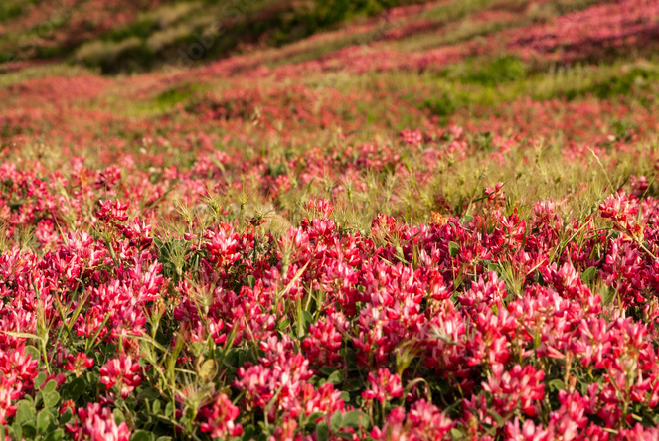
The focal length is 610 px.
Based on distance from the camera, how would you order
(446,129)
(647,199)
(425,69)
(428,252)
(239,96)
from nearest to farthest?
(428,252)
(647,199)
(446,129)
(239,96)
(425,69)

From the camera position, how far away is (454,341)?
7.08 feet

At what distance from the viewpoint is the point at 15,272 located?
2897 mm

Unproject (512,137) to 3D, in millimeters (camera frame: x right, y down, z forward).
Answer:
(2284, -1042, 7897)

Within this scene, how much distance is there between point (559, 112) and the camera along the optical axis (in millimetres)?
11135

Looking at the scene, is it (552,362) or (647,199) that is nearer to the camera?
(552,362)

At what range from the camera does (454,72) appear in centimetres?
1595

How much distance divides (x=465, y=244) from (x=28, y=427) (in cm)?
210

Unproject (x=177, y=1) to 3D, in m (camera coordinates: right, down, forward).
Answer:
(-8.88, -12.77, 34.96)

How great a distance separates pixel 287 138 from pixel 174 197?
488 cm

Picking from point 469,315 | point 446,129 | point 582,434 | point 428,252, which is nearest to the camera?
point 582,434

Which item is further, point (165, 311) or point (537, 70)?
point (537, 70)

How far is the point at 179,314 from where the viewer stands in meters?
2.59

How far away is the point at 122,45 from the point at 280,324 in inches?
1278

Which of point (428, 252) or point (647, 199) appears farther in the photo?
point (647, 199)

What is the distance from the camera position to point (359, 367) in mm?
2355

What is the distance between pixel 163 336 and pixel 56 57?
118 feet

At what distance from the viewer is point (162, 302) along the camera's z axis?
2442 millimetres

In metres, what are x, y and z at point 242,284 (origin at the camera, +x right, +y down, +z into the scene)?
(-0.43, 0.32, 2.98)

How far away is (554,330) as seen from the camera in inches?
90.4

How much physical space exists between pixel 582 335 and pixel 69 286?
7.39 feet

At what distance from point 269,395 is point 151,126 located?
37.4 feet

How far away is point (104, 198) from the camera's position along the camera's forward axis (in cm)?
458
